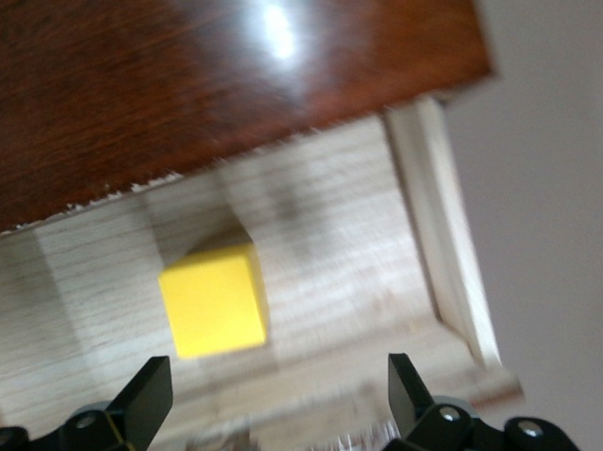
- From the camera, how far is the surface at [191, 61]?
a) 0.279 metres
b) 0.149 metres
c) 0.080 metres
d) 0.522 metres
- b)
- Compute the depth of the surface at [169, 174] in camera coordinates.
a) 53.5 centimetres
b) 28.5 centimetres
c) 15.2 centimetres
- c)
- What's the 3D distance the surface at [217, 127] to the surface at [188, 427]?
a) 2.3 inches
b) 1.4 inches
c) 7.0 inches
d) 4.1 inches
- c)
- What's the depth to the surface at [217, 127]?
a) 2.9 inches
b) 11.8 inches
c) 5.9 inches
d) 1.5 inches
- c)
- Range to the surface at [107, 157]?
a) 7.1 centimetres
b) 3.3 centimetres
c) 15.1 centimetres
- c)
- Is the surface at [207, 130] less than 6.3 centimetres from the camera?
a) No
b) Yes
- a)
